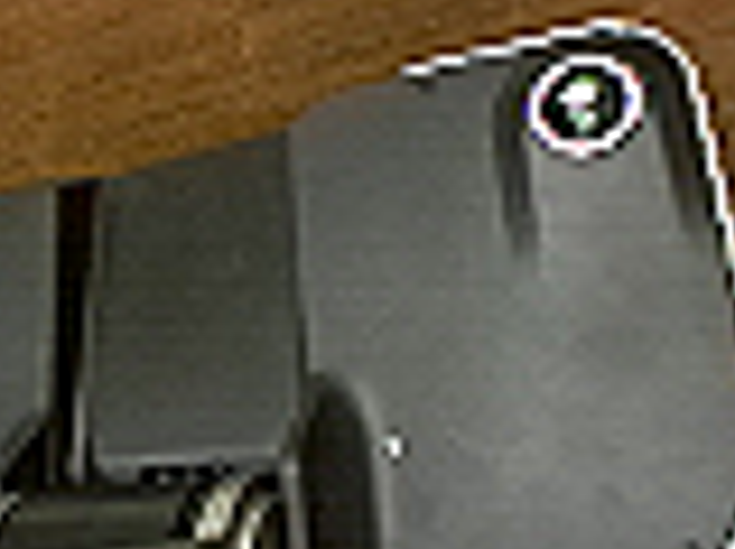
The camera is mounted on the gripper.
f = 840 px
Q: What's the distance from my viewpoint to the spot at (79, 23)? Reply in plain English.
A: The spot at (79, 23) lies at roughly 790 millimeters from the camera.
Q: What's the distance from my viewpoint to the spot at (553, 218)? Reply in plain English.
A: The spot at (553, 218) lies at roughly 478 millimeters from the camera.
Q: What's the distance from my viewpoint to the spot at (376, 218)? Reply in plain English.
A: The spot at (376, 218) lies at roughly 506 millimeters from the camera.
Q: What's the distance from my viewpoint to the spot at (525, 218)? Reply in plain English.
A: The spot at (525, 218) lies at roughly 482 millimeters from the camera.
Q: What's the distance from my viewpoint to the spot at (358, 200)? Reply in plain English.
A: The spot at (358, 200) lies at roughly 513 millimeters from the camera.
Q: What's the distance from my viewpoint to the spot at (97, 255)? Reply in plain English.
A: The spot at (97, 255) lies at roughly 624 millimeters from the camera.
